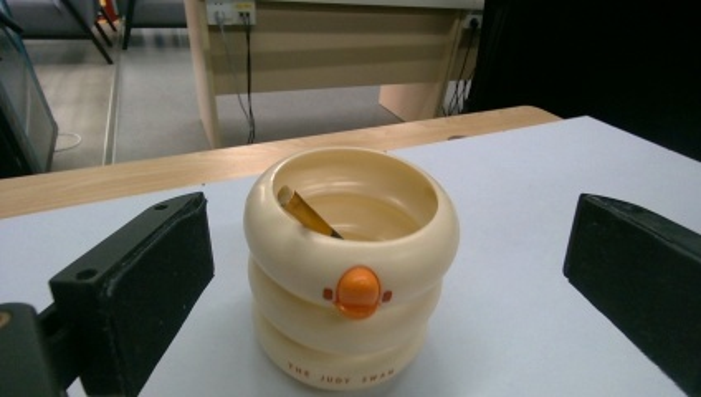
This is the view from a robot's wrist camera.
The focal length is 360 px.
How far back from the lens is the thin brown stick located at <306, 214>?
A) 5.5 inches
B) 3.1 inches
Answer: A)
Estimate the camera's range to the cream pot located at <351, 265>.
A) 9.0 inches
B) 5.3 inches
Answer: B)
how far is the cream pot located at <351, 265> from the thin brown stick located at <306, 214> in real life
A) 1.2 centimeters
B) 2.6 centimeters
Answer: B)
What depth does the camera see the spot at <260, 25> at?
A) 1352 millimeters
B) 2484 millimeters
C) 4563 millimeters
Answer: A)
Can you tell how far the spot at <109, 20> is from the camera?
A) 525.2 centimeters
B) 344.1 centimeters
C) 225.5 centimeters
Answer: B)
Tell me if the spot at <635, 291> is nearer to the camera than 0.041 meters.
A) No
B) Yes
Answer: A)
